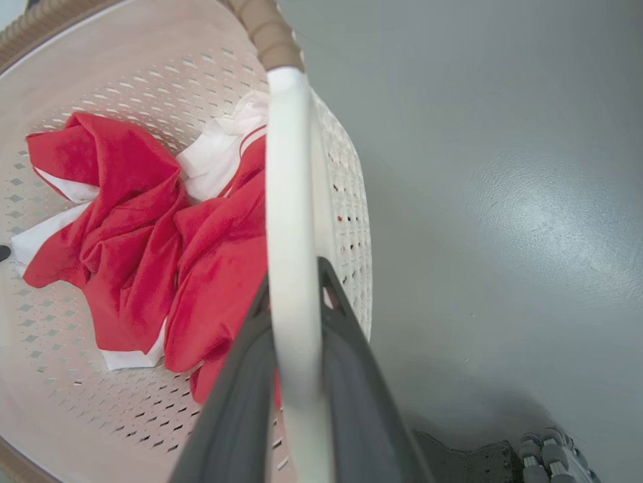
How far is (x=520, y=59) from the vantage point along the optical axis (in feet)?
1.128

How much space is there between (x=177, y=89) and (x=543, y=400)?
18.02 inches

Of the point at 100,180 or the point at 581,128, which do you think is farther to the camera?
the point at 581,128

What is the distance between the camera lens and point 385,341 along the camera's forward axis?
0.423 metres

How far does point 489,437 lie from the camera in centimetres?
39.2

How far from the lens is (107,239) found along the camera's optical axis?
211 mm

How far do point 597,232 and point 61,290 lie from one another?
48.6cm

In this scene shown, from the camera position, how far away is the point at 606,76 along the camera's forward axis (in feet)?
1.054

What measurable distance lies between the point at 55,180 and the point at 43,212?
0.145ft

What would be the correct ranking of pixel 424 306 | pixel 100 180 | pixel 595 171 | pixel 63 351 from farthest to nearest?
pixel 424 306, pixel 595 171, pixel 63 351, pixel 100 180

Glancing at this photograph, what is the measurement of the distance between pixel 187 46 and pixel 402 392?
0.423m

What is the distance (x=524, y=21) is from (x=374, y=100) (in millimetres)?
162

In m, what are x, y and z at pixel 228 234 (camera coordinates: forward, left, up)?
(0.199, 0.058, 0.004)

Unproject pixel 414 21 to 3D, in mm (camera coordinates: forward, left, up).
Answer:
(375, -105, 247)

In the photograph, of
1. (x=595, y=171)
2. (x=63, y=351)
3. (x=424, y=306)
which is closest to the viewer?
(x=63, y=351)

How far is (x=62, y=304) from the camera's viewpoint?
24.1 cm

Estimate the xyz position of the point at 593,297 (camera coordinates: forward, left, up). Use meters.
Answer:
(0.345, -0.269, -0.056)

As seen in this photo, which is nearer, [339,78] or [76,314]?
[76,314]

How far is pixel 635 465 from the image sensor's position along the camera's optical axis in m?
0.347

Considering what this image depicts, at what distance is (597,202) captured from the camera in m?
0.334

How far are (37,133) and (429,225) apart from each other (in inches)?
14.66

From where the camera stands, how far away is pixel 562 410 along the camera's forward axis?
14.39 inches

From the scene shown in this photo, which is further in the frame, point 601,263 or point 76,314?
point 601,263
